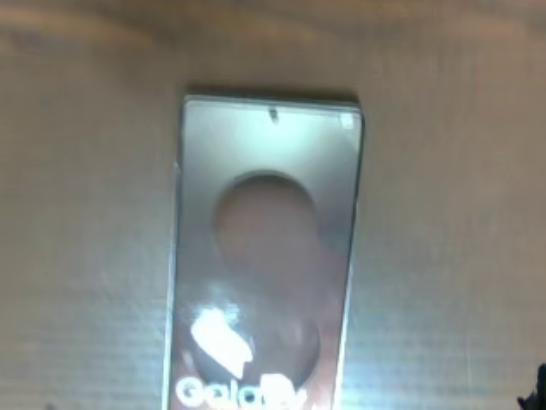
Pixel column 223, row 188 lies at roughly 24 cm from the camera.
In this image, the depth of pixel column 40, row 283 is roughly 25 cm.
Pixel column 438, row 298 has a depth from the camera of 26 cm.
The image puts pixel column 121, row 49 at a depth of 23 cm.
